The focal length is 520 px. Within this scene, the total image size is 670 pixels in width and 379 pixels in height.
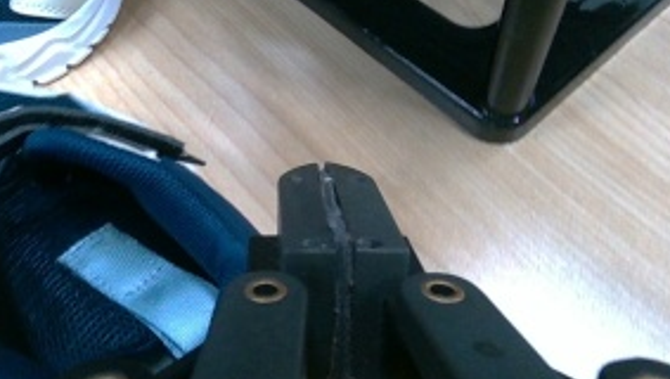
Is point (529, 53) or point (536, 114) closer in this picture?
point (529, 53)

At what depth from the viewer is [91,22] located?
235mm

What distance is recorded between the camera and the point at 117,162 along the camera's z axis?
0.13 metres

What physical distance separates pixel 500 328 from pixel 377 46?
0.17m

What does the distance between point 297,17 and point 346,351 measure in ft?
0.64

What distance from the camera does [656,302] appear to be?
0.17 metres

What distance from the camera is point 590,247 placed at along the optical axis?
18.4 cm

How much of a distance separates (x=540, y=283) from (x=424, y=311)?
4.95 inches

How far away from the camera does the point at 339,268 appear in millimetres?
79

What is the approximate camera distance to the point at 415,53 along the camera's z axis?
0.690 ft

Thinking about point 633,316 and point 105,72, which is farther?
point 105,72

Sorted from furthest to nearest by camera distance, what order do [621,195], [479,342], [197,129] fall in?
[197,129]
[621,195]
[479,342]

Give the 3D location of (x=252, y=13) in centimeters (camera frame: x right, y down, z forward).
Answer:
(-4.1, -8.6, 24.6)

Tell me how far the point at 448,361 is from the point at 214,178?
0.16 m

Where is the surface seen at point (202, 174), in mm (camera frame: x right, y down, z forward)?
(-56, -7, 212)

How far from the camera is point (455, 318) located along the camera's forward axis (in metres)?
0.07

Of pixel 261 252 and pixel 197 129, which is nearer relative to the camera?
pixel 261 252

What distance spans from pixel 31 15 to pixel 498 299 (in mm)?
228

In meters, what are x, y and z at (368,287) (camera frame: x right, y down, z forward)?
(0.005, 0.015, 0.079)

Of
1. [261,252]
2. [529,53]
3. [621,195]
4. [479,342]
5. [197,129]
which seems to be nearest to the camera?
[479,342]

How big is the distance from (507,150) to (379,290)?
0.14 metres

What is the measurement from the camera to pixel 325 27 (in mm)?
237

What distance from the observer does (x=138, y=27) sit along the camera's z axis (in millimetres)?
252
